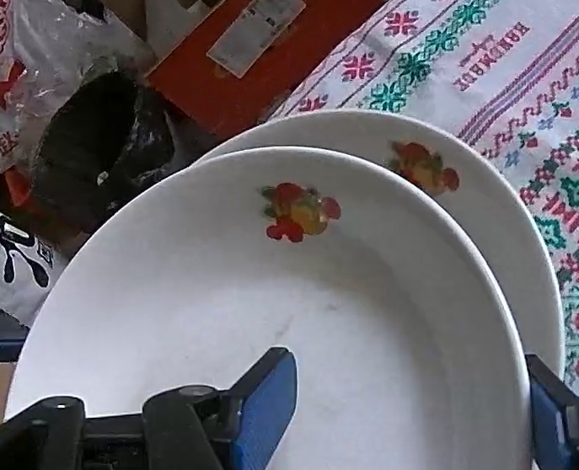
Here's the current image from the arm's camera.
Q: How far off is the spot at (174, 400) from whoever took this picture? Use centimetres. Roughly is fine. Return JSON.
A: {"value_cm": 10}
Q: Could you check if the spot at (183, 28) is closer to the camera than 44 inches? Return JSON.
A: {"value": true}
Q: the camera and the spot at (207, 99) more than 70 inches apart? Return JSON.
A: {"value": false}
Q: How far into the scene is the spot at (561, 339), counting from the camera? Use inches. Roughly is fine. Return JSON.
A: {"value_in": 5}
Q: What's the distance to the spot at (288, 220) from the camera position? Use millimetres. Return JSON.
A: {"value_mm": 177}
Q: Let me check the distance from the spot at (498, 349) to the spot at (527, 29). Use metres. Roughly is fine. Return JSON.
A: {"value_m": 0.16}
